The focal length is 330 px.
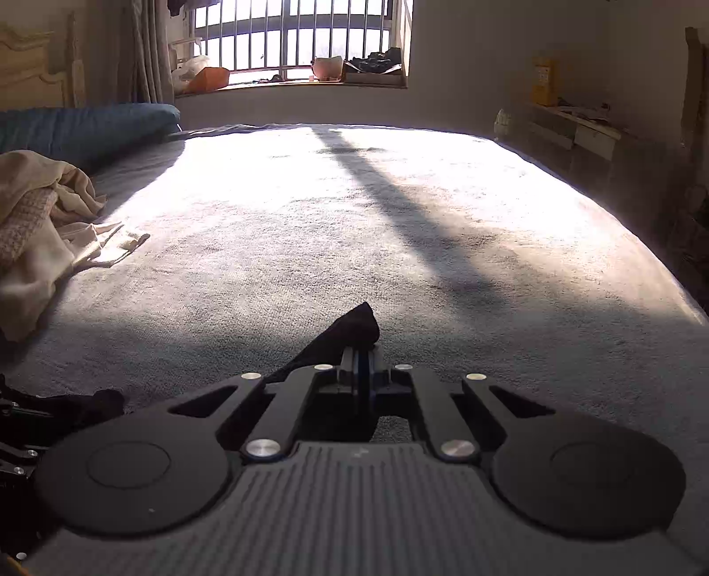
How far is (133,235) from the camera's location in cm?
40.4

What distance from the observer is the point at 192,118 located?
64.18 inches

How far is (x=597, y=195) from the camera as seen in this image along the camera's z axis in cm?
110.5

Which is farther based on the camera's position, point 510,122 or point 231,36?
point 231,36

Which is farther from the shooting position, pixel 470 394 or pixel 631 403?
pixel 631 403

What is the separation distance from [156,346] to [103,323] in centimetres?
8.5

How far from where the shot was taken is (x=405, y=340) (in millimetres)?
274

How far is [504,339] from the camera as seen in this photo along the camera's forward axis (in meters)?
0.27

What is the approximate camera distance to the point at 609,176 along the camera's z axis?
1.01m

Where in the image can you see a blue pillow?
(84, 126)

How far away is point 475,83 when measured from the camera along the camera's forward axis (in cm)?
149.5

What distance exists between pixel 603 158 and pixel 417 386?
1.46 metres

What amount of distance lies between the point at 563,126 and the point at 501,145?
63.8 cm

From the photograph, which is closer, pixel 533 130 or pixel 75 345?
pixel 75 345

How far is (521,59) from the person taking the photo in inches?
54.09

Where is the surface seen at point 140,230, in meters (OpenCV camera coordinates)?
(-0.331, -0.066, 0.427)

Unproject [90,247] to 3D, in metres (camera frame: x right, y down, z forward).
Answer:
(-0.386, -0.037, 0.365)

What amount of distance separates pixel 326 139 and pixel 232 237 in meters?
0.57

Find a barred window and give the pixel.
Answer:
[292, 40]
